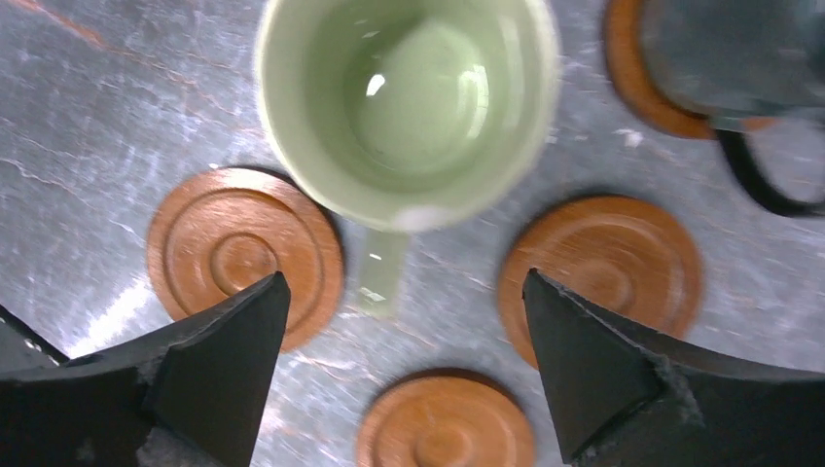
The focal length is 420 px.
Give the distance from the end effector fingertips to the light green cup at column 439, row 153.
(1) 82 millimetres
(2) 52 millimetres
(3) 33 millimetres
1
